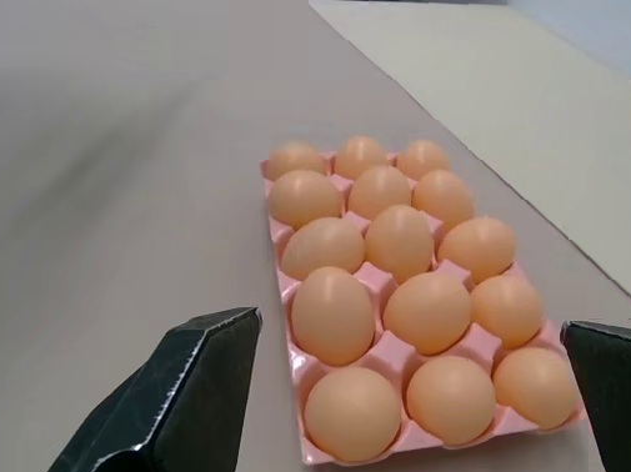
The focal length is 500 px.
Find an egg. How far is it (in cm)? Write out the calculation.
Pixel: (331, 305)
Edges: (295, 293), (372, 339)
Size in pixels = sqrt((372 - 295)^2 + (339 - 293)^2) = 90 px
True size: about 4.3 cm
Depth = focal length * true size / size in pixels = 500 * 4.3 / 90 = 23.9 cm
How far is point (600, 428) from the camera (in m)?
0.09
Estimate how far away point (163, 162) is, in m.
0.36
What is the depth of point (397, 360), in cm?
22.4
